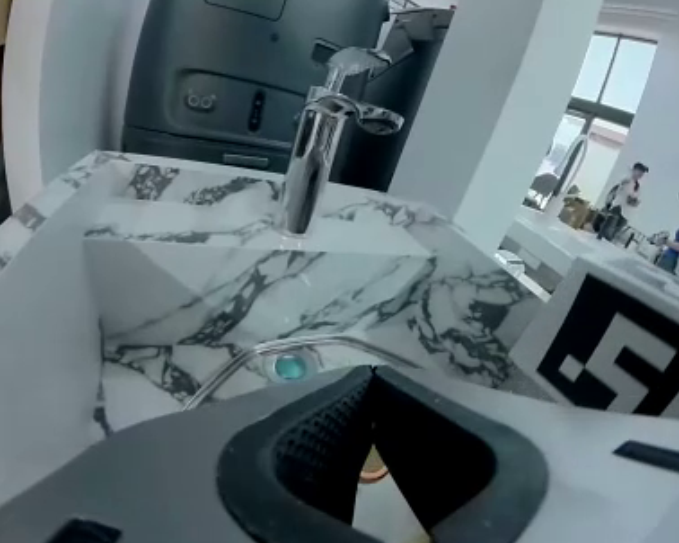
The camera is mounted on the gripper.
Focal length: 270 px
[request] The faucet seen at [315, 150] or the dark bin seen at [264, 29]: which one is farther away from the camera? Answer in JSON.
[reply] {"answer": "dark bin"}
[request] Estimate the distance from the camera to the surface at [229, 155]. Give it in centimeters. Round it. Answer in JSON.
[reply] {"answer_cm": 55}
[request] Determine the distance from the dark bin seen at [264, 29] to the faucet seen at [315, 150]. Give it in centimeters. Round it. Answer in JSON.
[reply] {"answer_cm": 42}
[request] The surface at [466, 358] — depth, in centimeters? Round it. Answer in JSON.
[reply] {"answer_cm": 32}
